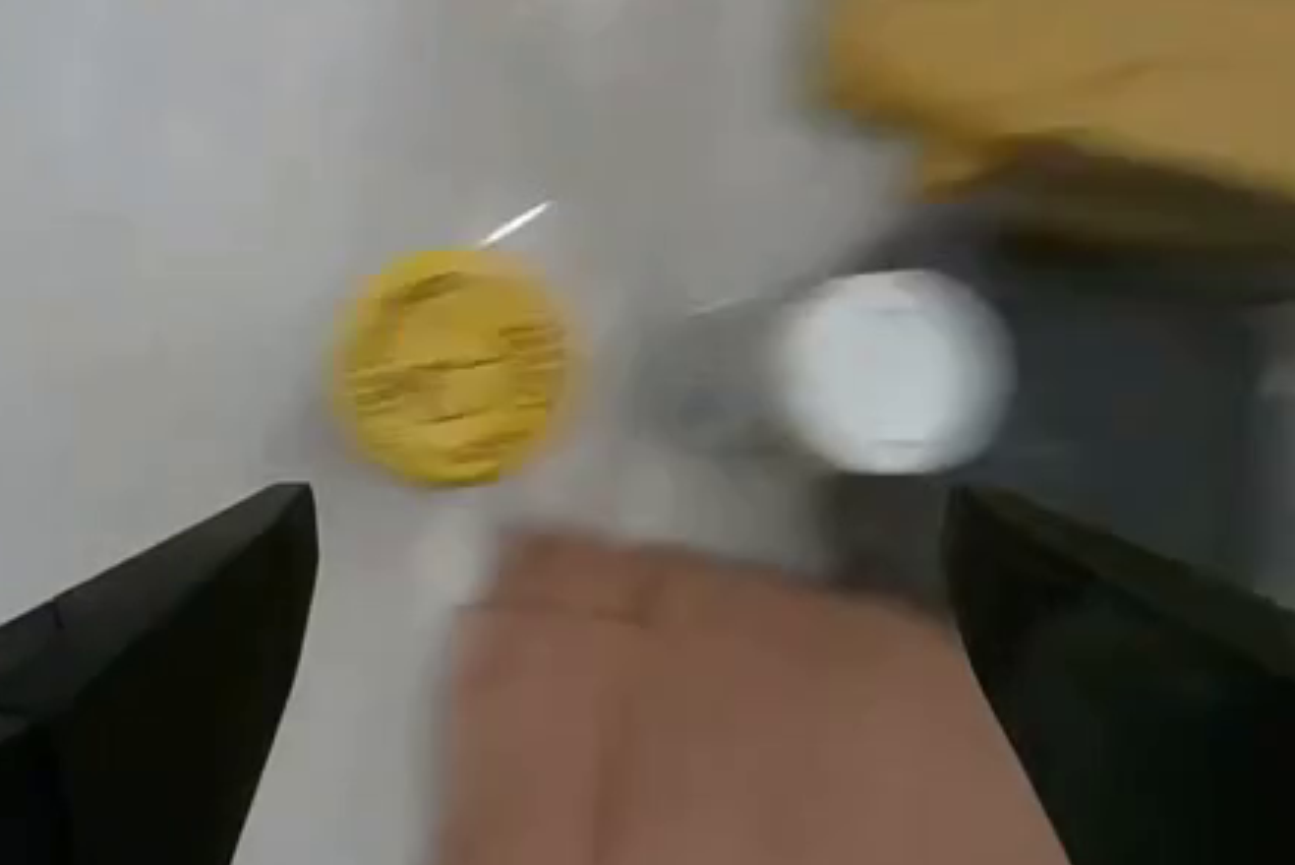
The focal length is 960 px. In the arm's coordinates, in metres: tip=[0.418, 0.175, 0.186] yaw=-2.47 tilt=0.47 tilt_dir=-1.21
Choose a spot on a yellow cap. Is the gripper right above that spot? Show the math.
Yellow cap: pixel (446, 367)
Where the gripper would land: (494, 489)
Offset right in the picture ≈ -0.019 m
Offset up in the picture ≈ 0.027 m
Picture right, in the arm's axes = (cos(yaw), sin(yaw)) = (cos(-2.47), sin(-2.47)) = (-0.783, -0.622)
Picture up, in the arm's axes = (-sin(yaw), cos(yaw)) = (0.622, -0.783)
Move = offset right × picture right + offset up × picture up = -0.019 × (-0.783, -0.622) + 0.027 × (0.622, -0.783) = (0.032, -0.009) m
Target = tip + move = (0.418, 0.175) + (0.032, -0.009) = (0.450, 0.166) m
Distance to move = √(0.032² + (-0.009)²) = 0.033 m
Lined up (within 0.02 m)? 0.033 ≥ 0.02, so no
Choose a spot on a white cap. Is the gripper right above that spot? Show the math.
White cap: pixel (895, 370)
Where the gripper would land: (494, 489)
Offset right in the picture ≈ 0.079 m
Offset up in the picture ≈ 0.028 m
Picture right, in the arm's axes = (cos(yaw), sin(yaw)) = (cos(-2.47), sin(-2.47)) = (-0.783, -0.622)
Picture up, in the arm's axes = (-sin(yaw), cos(yaw)) = (0.622, -0.783)
Move = offset right × picture right + offset up × picture up = 0.079 × (-0.783, -0.622) + 0.028 × (0.622, -0.783) = (-0.044, -0.071) m
Target = tip + move = (0.418, 0.175) + (-0.044, -0.071) = (0.374, 0.104) m
Distance to move = √((-0.044)² + (-0.071)²) = 0.084 m
Lined up (within 0.02 m)? 0.084 ≥ 0.02, so no
